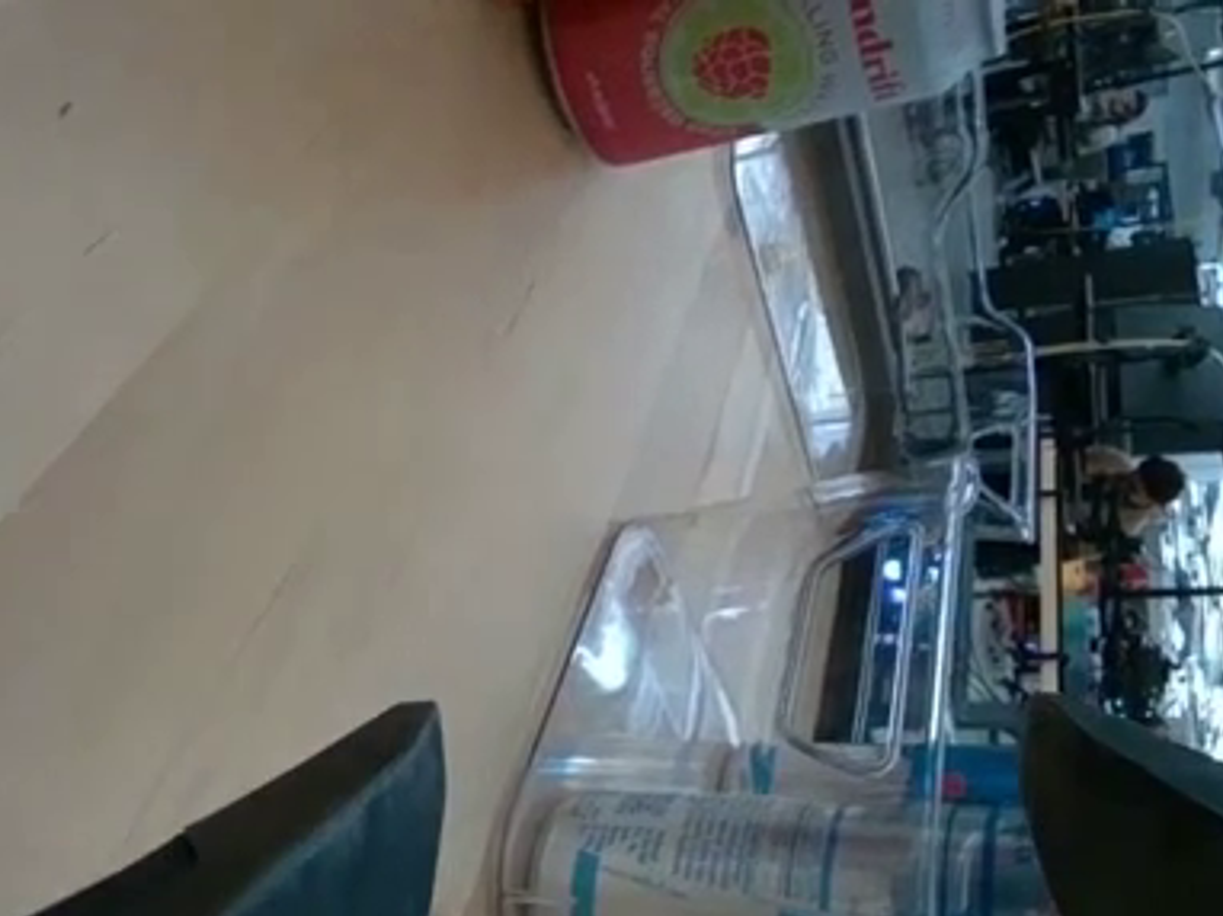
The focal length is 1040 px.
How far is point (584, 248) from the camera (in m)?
0.319
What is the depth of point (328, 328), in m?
0.210
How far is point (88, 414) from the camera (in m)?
0.159
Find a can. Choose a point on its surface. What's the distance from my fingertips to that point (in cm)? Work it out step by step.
Where the fingertips would meet: pixel (729, 745), depth ≈ 10.9 cm
Can: pixel (680, 75), depth ≈ 27.8 cm
Forward = object depth - fingertip depth = 27.8 - 10.9 = 16.9 cm
Right of the fingertips ≈ 0.3 cm
Down from the fingertips ≈ -15.1 cm
Distance = √(forward² + right² + down²) = √(16.9² + 0.3² + (-15.1)²) = 22.7 cm
